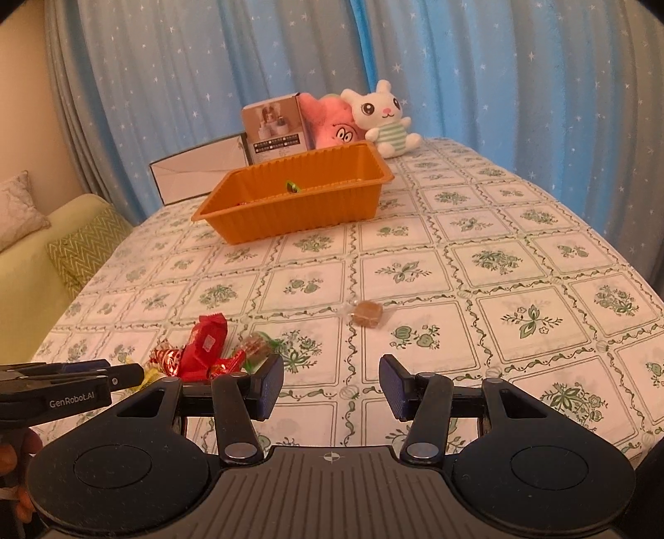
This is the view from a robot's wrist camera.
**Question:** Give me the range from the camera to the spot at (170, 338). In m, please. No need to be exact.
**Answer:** approx. 0.29 m

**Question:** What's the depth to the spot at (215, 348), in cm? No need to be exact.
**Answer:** approx. 24 cm

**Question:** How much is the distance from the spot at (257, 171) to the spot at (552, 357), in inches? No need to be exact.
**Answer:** approx. 21 in

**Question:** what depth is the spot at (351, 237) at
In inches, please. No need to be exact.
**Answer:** approx. 15 in

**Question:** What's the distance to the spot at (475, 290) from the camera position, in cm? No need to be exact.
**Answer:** approx. 25 cm

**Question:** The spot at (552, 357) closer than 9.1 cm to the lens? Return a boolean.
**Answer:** false

